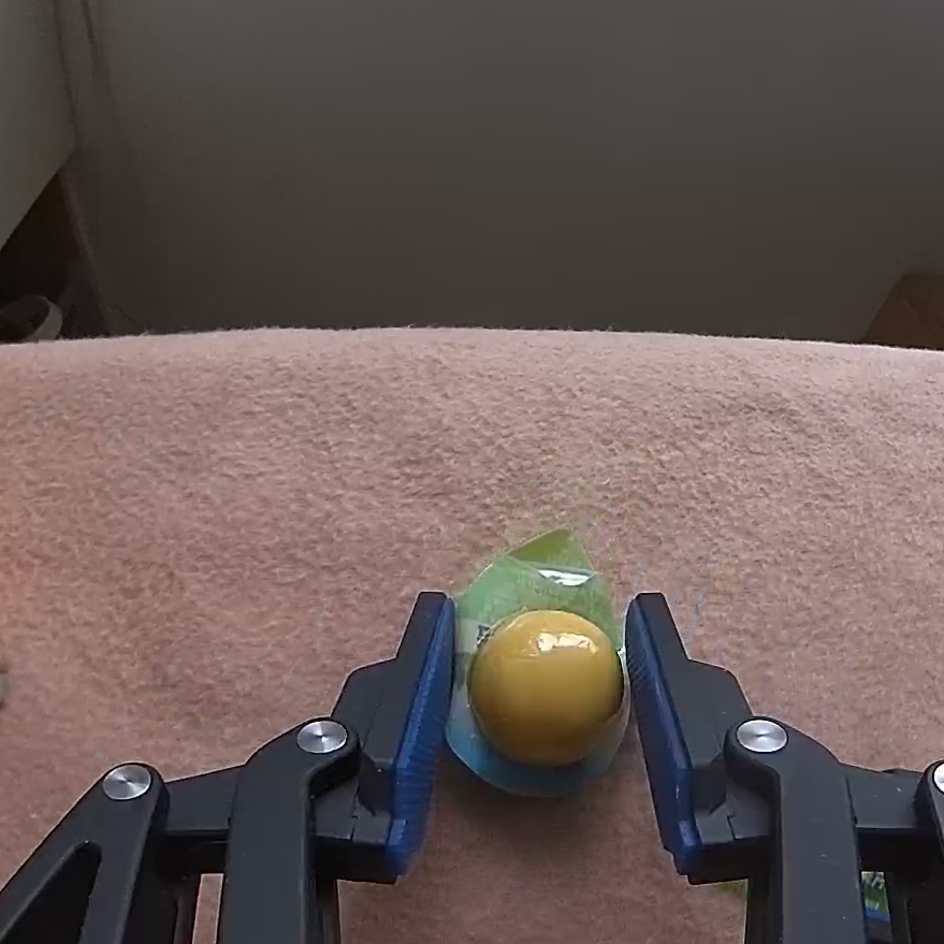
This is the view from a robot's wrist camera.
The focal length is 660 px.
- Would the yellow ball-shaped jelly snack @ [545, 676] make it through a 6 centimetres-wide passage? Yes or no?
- Yes
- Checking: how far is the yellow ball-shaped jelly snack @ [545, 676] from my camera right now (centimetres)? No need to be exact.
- 10 centimetres
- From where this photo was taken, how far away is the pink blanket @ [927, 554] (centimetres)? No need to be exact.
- 16 centimetres
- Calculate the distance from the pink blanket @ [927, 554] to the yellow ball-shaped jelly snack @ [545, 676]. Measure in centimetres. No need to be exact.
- 12 centimetres
